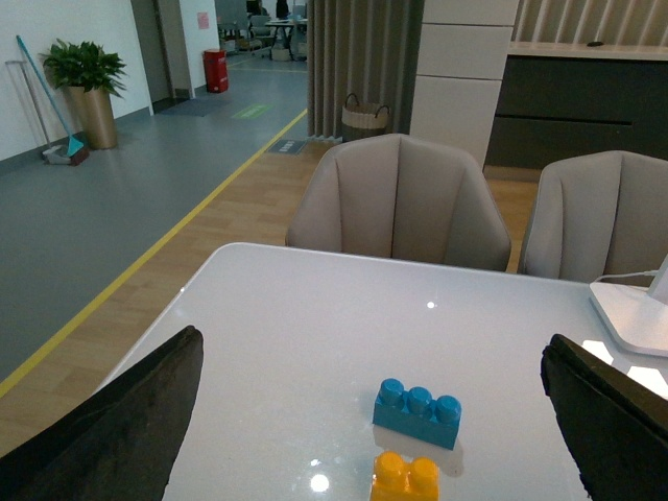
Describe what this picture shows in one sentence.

Two toy bricks, one blue and one orange-yellow, sit on a glossy white table with padded chairs behind it, in an indoor space with a walkway and a potted plant, seen between two dark gripper fingers.

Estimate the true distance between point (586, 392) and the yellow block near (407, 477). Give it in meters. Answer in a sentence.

In the real scene, point (586, 392) and the yellow block near (407, 477) are separated by 0.347 metres, point to point.

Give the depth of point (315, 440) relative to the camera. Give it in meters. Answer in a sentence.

The distance from the camera to point (315, 440) is 0.472 metres.

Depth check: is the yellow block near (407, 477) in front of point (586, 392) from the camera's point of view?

no

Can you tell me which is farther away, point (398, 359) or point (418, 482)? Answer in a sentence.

Seen from the camera, of point (398, 359) and point (418, 482) the further one is point (398, 359).

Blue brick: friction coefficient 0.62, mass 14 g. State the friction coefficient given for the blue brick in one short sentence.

The blue brick's friction coefficient is given as 0.62.

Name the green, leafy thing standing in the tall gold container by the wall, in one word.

Plant

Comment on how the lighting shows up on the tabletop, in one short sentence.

Overhead lights make bright reflections on the glossy white surface.

